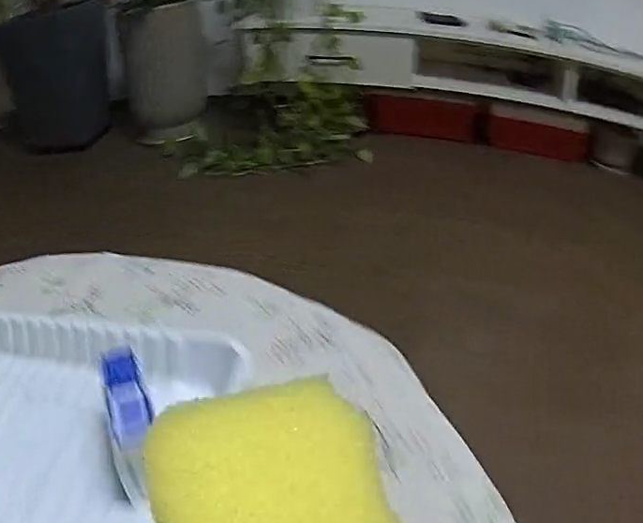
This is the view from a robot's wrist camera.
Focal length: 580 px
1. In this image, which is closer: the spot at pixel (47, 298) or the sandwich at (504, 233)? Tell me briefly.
No sandwich in view, so I can't say.
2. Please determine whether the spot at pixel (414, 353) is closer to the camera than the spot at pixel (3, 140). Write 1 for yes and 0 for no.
1
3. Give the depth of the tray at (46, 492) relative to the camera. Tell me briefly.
About 301mm.
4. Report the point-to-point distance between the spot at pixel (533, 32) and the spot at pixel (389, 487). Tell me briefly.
Somewhere around 1785mm.
